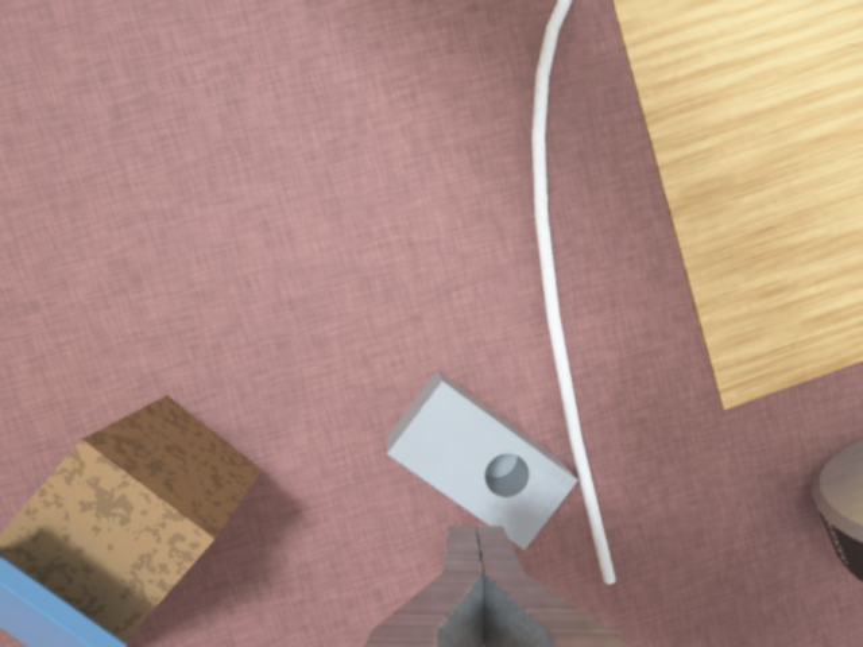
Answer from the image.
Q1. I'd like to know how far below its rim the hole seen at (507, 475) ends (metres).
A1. 0.02

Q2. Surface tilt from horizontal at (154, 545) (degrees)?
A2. 0

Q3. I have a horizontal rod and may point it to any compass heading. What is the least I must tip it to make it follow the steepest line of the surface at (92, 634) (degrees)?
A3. 49

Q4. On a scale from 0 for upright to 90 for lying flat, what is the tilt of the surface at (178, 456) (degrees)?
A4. 0

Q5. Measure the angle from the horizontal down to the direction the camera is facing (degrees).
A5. 83

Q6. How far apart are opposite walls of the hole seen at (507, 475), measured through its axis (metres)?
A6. 0.02

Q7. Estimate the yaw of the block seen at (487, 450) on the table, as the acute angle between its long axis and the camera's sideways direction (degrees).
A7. 37

